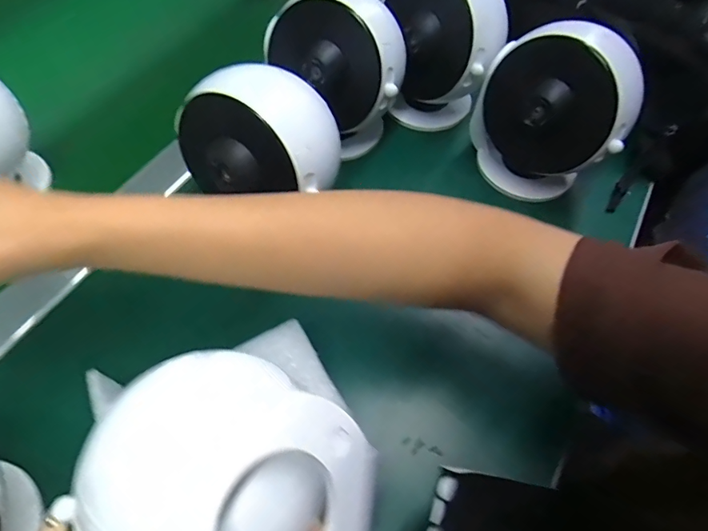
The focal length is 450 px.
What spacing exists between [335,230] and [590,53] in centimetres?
21.8

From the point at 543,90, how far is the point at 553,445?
0.247 metres

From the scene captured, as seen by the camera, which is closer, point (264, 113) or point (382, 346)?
point (264, 113)

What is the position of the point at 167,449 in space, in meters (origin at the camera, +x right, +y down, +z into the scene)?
(-0.074, 0.072, 0.182)

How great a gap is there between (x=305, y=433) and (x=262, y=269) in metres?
0.083

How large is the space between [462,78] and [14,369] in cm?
38.3

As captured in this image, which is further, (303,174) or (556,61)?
(556,61)

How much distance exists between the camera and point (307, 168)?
0.276m

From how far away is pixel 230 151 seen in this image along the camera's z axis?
28.3 cm

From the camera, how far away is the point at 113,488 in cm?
17.5

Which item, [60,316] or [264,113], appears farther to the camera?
[60,316]

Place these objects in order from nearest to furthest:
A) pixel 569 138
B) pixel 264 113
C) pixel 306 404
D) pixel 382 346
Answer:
1. pixel 306 404
2. pixel 264 113
3. pixel 569 138
4. pixel 382 346

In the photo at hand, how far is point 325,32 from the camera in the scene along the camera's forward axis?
325mm

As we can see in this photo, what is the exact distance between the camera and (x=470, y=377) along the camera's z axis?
342mm

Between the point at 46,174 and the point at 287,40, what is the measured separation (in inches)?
9.54

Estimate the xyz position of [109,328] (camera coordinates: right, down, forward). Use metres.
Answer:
(-0.182, 0.046, 0.340)

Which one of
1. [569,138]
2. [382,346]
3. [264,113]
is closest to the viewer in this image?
[264,113]

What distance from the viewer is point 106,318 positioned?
0.340m

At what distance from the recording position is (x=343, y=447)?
18.0cm

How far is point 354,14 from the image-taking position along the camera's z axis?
12.16 inches

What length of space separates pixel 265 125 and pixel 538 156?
0.210 metres

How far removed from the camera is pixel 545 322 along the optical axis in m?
0.209

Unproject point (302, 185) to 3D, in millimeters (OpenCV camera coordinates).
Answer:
(-31, -49, 277)
